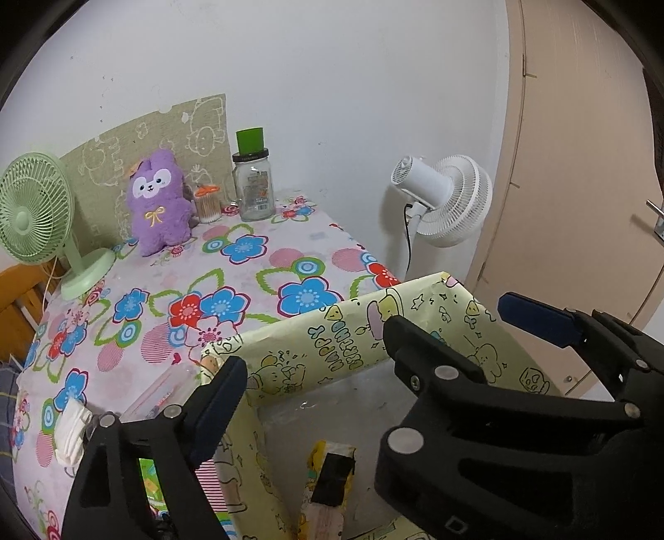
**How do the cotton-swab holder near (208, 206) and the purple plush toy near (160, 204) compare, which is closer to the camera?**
Pretty sure it's the purple plush toy.

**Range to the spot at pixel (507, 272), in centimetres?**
Somewhere near 98.5 cm.

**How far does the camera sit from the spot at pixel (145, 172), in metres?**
That's 0.377 m.

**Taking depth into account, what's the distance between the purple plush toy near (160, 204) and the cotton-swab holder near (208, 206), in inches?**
Around 4.4 in.

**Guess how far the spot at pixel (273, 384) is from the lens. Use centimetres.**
Somewhere near 17.8 cm.

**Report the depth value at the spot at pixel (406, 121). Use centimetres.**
Estimated at 62.9 cm.

